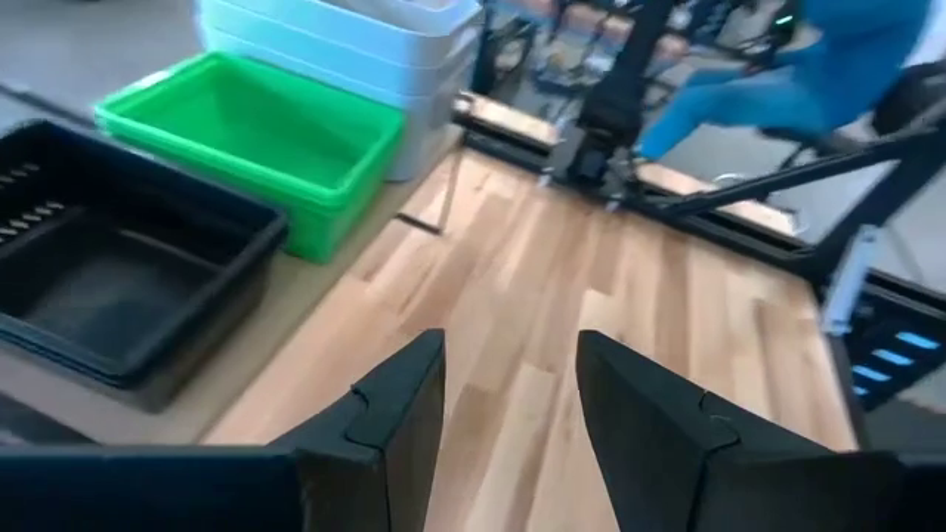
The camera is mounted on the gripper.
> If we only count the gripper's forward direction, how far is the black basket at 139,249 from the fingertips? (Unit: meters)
about 0.175 meters
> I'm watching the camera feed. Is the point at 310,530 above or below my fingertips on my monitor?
below
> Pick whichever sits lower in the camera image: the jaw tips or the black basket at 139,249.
the jaw tips
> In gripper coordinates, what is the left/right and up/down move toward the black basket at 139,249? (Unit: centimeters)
left 21.3 centimeters, down 3.0 centimeters
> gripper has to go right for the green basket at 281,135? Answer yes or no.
no
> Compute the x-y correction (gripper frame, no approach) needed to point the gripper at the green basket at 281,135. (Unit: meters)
left 0.166 meters, up 0.027 meters
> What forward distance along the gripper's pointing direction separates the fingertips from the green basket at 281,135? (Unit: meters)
about 0.296 meters
